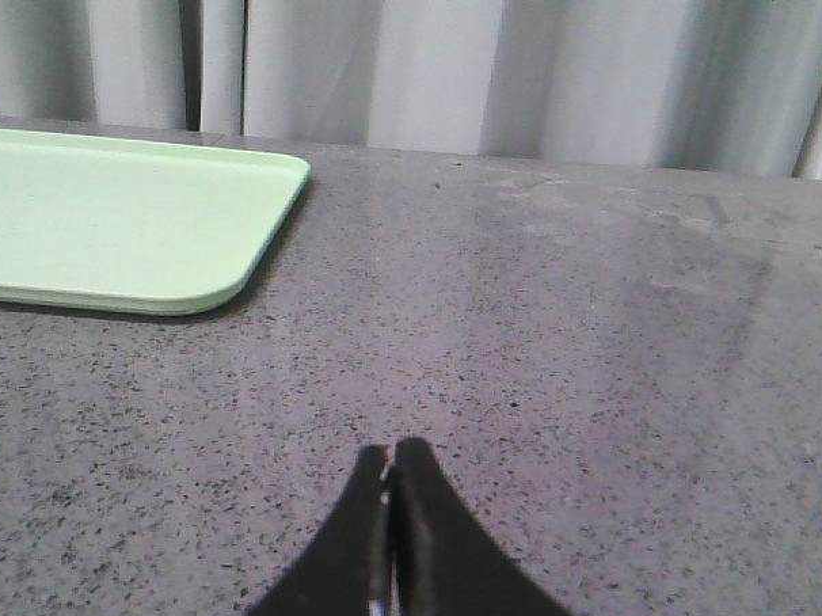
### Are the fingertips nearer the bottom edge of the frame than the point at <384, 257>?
yes

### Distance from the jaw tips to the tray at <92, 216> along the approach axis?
about 31.3 centimetres

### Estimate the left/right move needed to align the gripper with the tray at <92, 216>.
left: 18.9 centimetres

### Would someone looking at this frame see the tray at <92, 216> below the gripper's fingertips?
no

